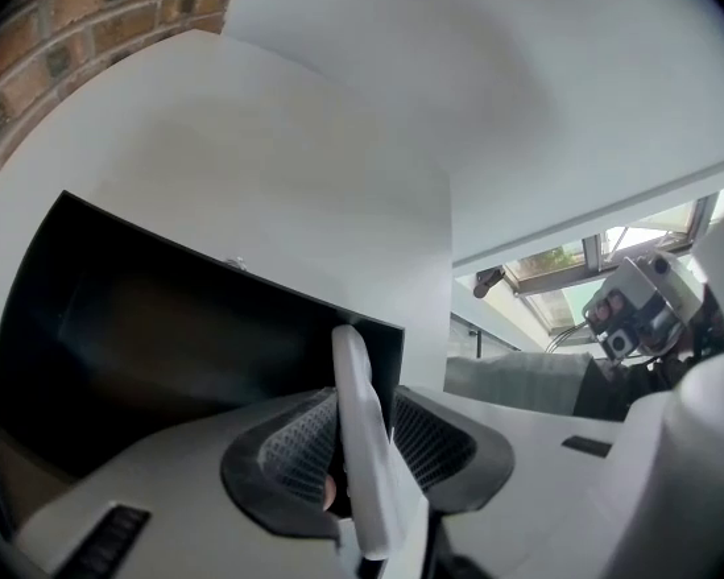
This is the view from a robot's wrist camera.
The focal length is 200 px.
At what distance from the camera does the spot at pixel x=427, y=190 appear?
12.5 inches
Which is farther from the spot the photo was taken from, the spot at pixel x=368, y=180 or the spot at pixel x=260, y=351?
the spot at pixel x=368, y=180
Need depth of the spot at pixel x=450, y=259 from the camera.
12.0 inches
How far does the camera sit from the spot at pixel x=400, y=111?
14.1 inches
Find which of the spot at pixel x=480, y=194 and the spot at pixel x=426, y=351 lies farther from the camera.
the spot at pixel x=480, y=194
